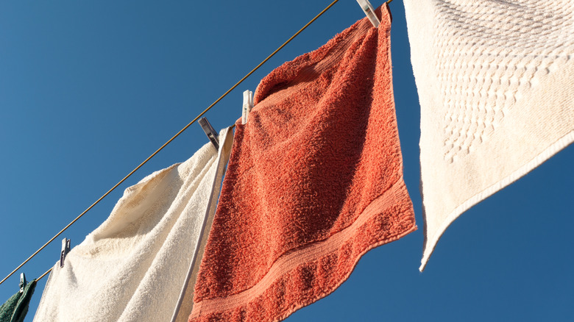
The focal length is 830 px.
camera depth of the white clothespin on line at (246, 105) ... 161 centimeters
